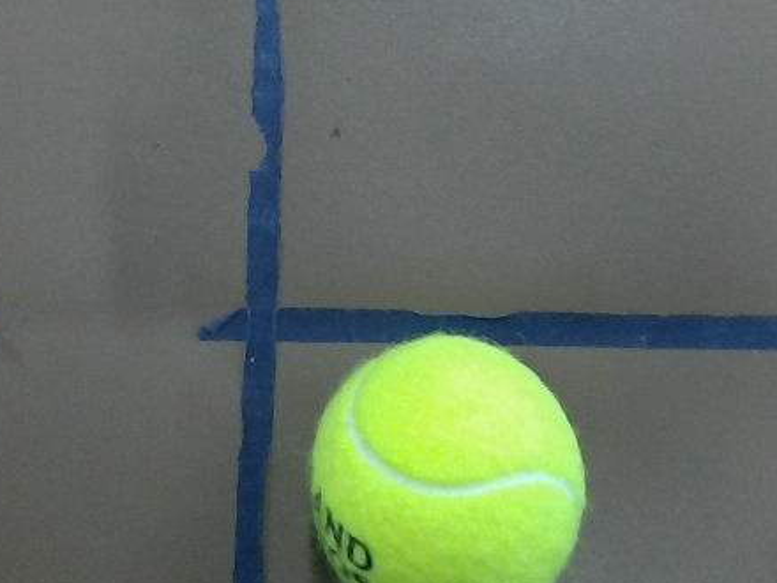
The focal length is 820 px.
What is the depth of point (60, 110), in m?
0.251
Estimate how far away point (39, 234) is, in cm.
24.8
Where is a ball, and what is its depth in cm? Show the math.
Location: (451, 479)
Endpoints: (311, 477), (583, 477)
Apparent size = 583 - 311 = 272 px
True size ≈ 6.4 cm
Distance = focal length · true size / apparent size = 820 · 6.4 / 272 = 19.3 cm
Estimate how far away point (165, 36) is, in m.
0.251
